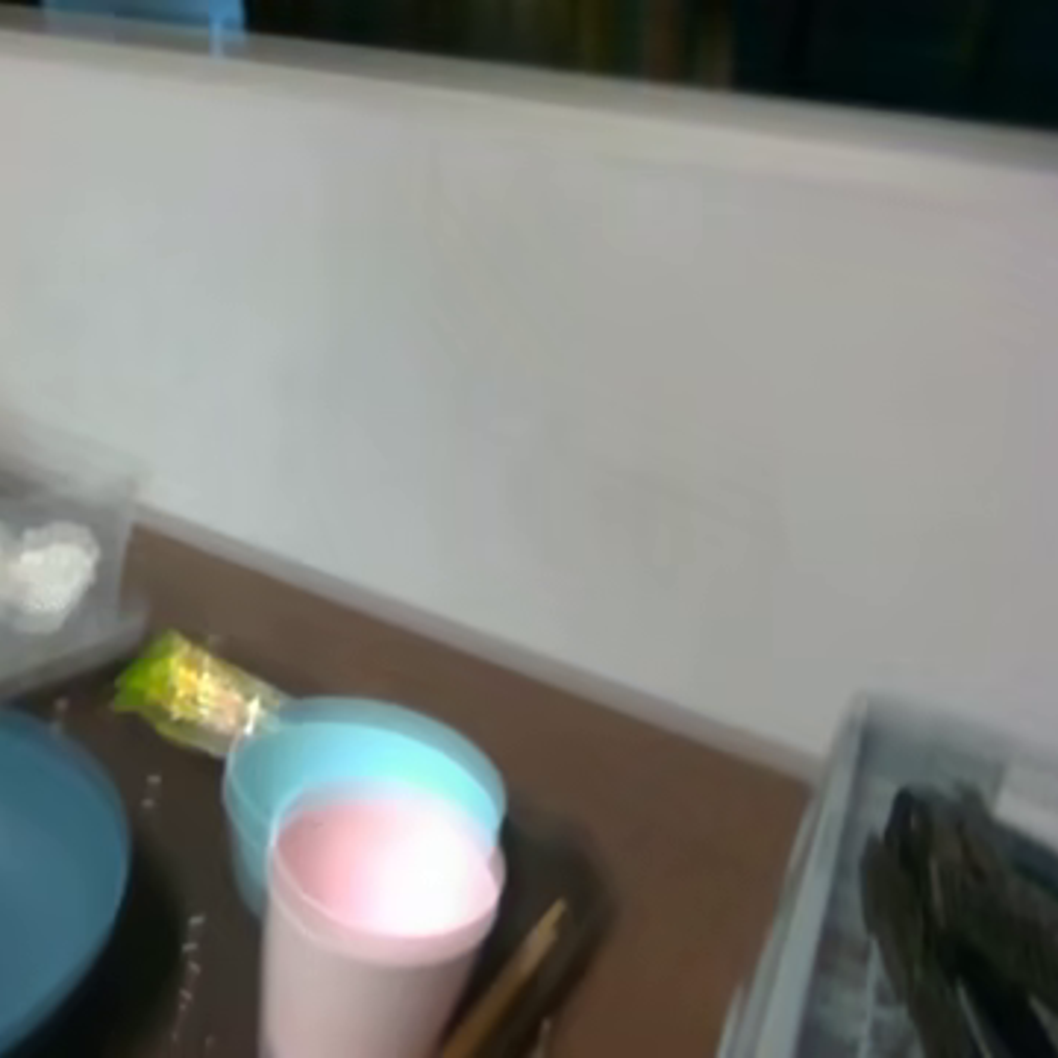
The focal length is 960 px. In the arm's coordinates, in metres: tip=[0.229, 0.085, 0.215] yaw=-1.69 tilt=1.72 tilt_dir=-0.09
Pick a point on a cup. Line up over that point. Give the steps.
Cup: at (386, 862)
Going straight down, the gripper lands: below the picture
Error right in the picture ≈ 0.020 m
Error up in the picture ≈ 0.208 m
Picture right, in the arm's axes = (cos(yaw), sin(yaw)) = (cos(-1.69), sin(-1.69)) = (-0.119, -0.993)
Picture up, in the arm's axes = (-sin(yaw), cos(yaw)) = (0.993, -0.119)
Move = error right · picture right + error up · picture up = 0.020 · (-0.119, -0.993) + 0.208 · (0.993, -0.119) = (0.204, -0.045) m
New position = tip + move = (0.229, 0.085) + (0.204, -0.045) = (0.433, 0.040) m
Length of the move = √(0.204² + (-0.045)²) = 0.209 m
Lined up before moving (within 0.02 m)? 0.209 ≥ 0.02, so no
